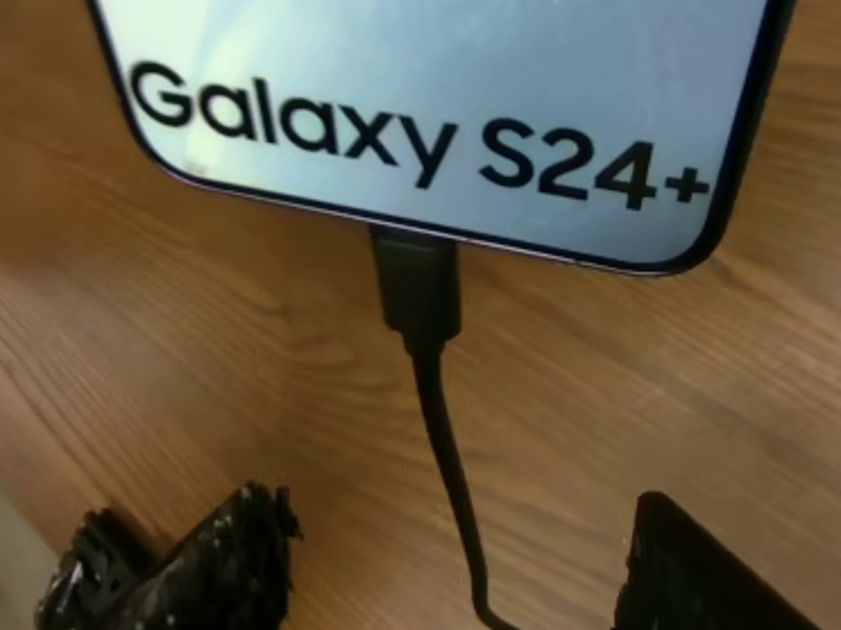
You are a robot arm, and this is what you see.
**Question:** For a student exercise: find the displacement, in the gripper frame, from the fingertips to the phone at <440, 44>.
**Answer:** 0.2 cm to the left; 6.0 cm up; 0.4 cm forward

